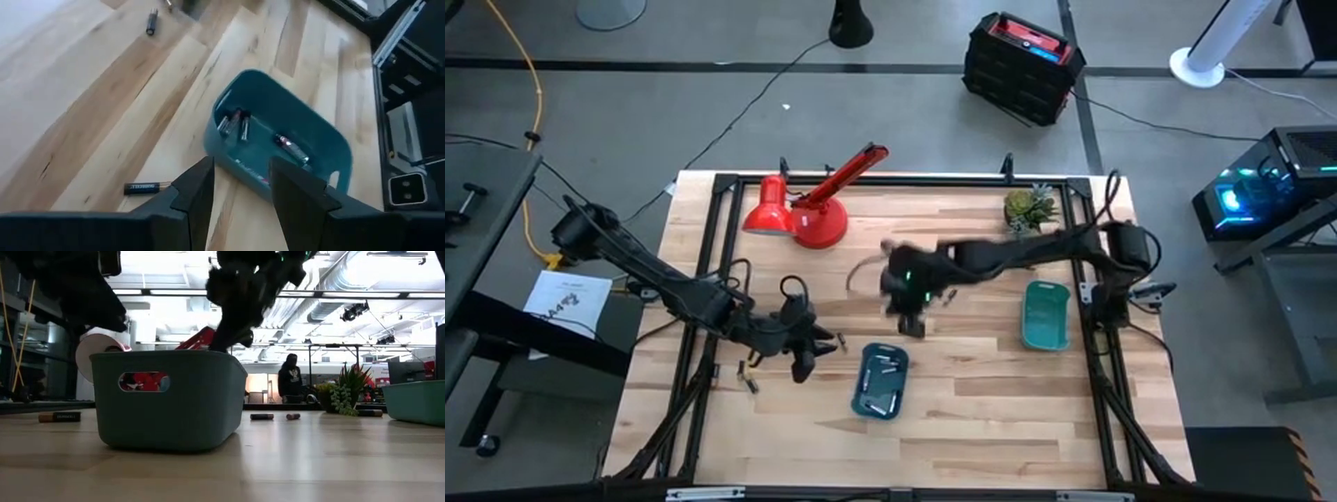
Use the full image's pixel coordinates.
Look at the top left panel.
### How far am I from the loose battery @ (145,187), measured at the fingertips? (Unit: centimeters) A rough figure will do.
13 cm

